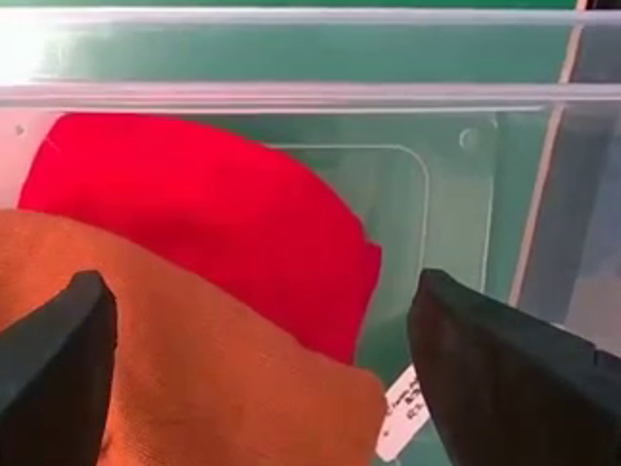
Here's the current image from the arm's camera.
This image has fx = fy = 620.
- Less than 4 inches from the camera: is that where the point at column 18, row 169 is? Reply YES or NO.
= NO
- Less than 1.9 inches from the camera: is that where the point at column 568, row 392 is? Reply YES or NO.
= NO
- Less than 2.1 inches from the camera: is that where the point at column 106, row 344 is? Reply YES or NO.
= NO
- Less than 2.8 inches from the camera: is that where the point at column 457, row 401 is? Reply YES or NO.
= NO
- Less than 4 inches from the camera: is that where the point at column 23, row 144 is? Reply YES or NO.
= NO
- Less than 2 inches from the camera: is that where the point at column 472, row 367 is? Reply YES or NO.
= NO
